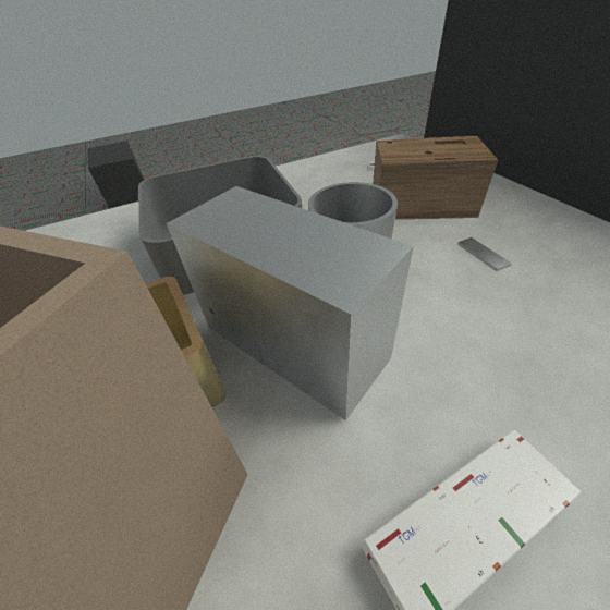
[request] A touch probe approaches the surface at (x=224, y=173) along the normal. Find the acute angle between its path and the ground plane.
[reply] about 0°
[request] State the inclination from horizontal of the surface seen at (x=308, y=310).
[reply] about 90°
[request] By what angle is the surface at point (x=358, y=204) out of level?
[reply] about 89°
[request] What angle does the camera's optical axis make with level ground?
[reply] about 45°
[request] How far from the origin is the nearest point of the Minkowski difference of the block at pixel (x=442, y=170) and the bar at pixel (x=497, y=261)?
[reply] about 2.1 in
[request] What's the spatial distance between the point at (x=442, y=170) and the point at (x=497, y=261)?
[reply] about 5.3 in
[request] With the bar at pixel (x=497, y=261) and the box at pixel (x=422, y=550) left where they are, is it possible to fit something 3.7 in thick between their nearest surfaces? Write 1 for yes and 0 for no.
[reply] 1
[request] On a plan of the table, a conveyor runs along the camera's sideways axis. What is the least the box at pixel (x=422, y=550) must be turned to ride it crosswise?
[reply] about 65°
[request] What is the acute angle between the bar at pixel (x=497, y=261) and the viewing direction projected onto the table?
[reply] about 21°
